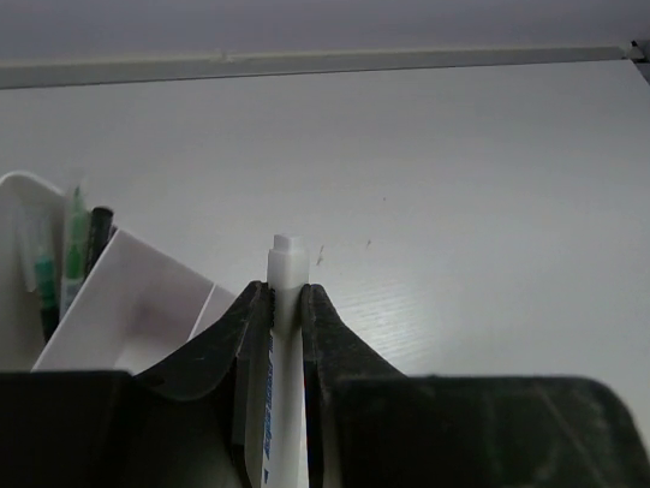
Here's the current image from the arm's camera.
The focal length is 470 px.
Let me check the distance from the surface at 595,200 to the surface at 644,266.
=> 7.4 cm.
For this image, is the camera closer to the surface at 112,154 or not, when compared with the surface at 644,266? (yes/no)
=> Yes.
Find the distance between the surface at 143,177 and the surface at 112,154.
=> 3.3 cm.
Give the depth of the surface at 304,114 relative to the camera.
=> 42.7 cm.
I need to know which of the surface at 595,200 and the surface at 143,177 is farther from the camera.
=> The surface at 595,200.
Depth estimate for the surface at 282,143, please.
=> 40.6 cm.
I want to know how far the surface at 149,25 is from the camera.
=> 40.6 cm.
